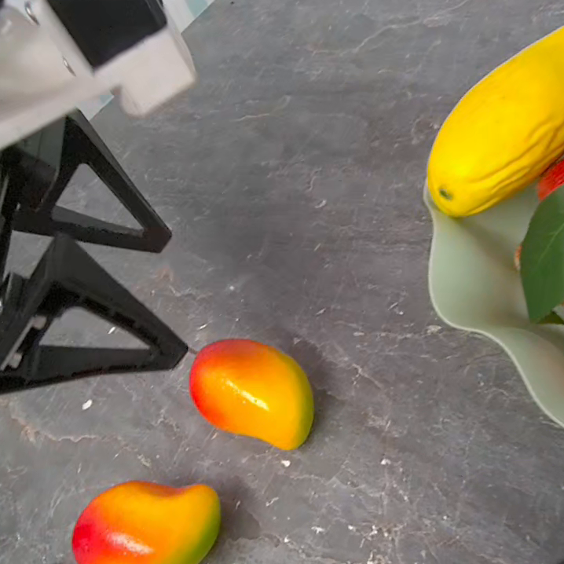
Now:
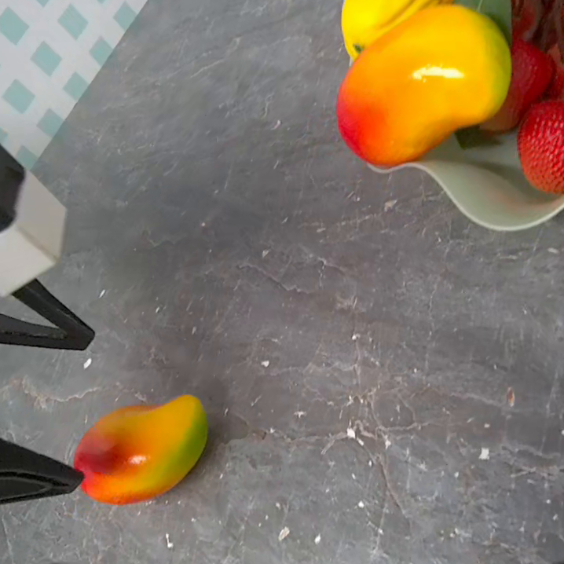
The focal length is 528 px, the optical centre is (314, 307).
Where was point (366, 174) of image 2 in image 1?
[411, 289]
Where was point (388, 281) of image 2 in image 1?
[425, 412]
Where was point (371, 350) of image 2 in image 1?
[401, 482]
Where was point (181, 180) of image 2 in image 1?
[213, 231]
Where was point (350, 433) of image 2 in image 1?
out of view
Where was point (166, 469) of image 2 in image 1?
out of view
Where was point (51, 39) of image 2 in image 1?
hidden
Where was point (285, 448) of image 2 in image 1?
out of view
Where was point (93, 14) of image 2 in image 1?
hidden
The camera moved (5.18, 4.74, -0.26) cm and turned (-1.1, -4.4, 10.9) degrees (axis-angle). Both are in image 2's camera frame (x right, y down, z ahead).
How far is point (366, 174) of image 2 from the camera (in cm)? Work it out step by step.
Same point in image 1: (411, 289)
Lens distortion: small, but non-square pixels can throw off triangulation
Depth by eye ~ 33.7 cm
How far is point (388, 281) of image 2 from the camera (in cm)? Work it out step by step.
Same point in image 1: (425, 412)
Lens distortion: small, but non-square pixels can throw off triangulation
Depth by eye ~ 29.1 cm
